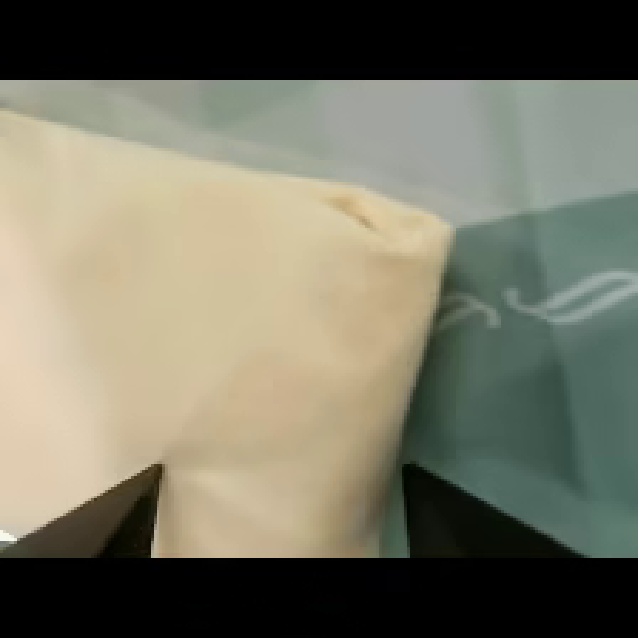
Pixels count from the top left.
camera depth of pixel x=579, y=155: 13 cm.
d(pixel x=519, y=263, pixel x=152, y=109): 12 cm.
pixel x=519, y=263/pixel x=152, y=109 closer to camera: Pixel x=519, y=263.
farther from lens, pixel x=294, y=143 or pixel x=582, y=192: Pixel x=294, y=143.
